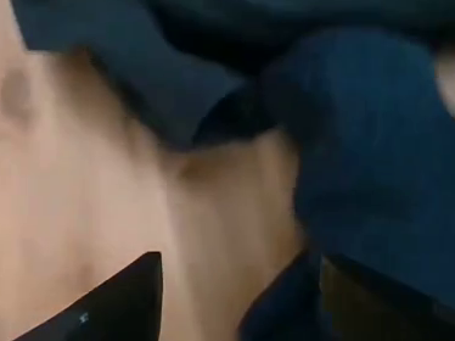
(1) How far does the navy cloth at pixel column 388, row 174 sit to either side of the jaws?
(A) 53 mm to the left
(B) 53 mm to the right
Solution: B
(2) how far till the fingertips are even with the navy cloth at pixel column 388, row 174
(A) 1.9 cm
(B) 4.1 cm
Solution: B
